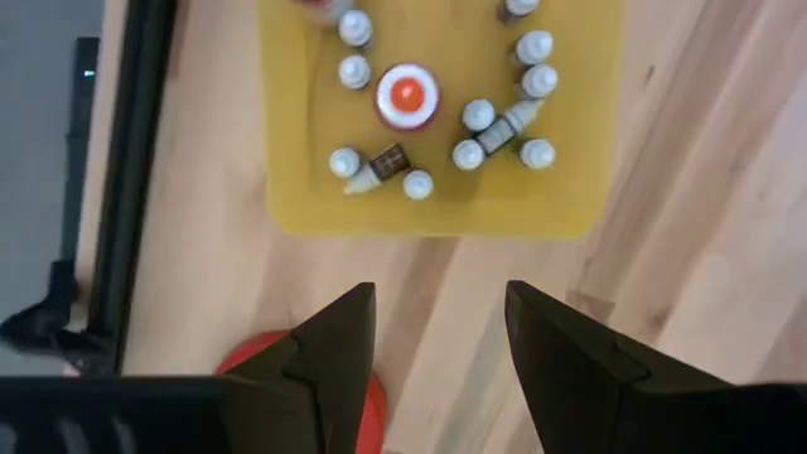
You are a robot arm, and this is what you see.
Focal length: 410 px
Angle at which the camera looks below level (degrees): 75
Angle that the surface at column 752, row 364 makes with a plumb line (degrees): 90
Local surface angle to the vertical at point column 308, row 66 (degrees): 89
